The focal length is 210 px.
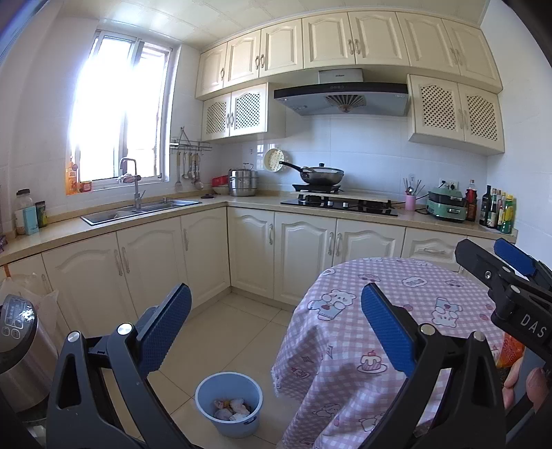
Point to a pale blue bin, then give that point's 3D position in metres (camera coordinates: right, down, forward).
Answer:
(228, 402), at (-0.206, 0.776, 0.675)

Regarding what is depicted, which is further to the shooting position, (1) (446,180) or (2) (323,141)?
(2) (323,141)

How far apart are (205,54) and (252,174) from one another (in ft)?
4.625

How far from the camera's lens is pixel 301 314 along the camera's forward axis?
0.472 metres

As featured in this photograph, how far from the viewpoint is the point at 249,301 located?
64.07 inches

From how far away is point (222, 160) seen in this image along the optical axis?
7.239ft

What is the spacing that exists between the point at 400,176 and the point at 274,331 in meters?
1.479

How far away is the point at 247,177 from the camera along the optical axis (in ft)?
6.015

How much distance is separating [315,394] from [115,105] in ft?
6.848

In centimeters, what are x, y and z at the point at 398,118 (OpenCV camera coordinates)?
(98.6, -85.2, 134.7)

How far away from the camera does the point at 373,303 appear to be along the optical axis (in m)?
0.099

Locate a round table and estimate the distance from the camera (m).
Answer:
[351,351], 0.308 m

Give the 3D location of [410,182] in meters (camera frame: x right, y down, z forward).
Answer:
(1.058, -0.331, 1.413)

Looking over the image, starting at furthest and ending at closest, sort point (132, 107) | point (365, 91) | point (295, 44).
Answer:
point (132, 107) → point (295, 44) → point (365, 91)

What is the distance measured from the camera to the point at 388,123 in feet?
4.592

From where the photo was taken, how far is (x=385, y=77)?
1102mm

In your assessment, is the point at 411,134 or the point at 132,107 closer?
the point at 411,134

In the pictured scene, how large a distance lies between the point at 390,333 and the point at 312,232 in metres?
1.220

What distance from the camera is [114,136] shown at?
1.226 m
